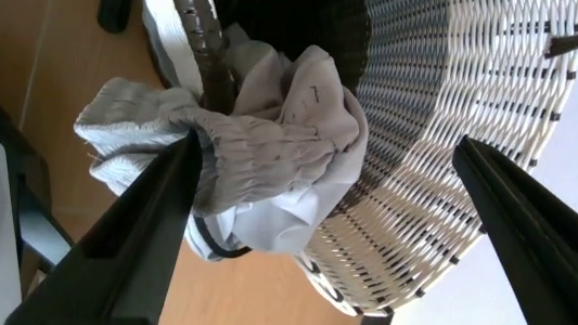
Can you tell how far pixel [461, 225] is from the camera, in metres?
around 0.365 metres
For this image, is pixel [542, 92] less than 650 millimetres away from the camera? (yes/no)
yes
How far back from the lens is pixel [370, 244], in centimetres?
around 43.8 centimetres
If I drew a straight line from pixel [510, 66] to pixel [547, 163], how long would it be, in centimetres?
around 38.6 centimetres
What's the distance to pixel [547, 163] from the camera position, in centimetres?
around 64.3 centimetres
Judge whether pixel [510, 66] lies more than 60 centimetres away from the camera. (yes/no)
no
